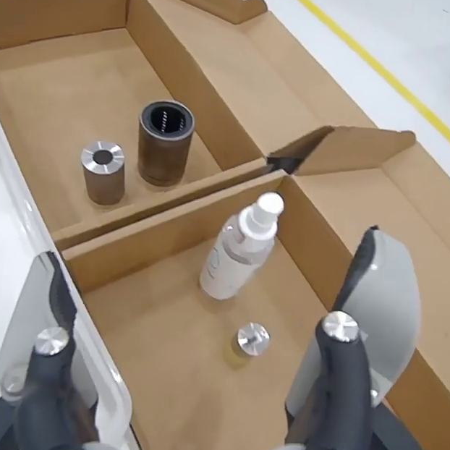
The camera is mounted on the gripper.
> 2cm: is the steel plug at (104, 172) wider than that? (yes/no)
yes
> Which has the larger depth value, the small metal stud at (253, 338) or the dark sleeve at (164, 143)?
the dark sleeve
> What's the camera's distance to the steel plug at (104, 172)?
30.7cm
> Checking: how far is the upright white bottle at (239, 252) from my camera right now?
24.5cm
